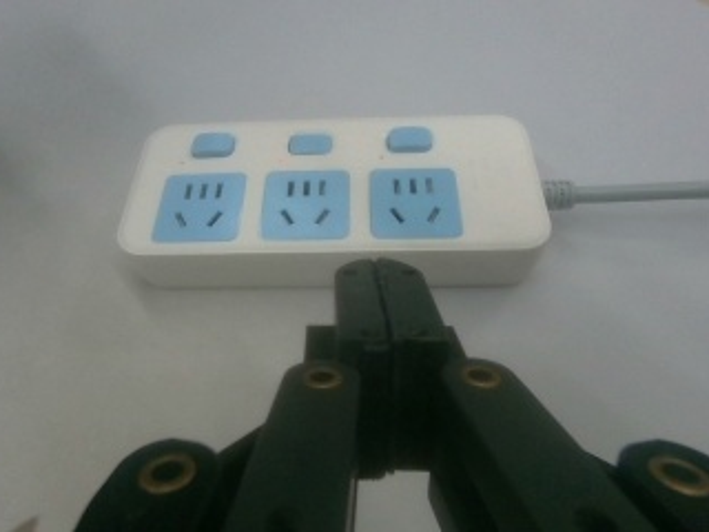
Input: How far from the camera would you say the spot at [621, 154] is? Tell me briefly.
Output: Along the camera's viewing axis, the spot at [621, 154] is 24 cm out.
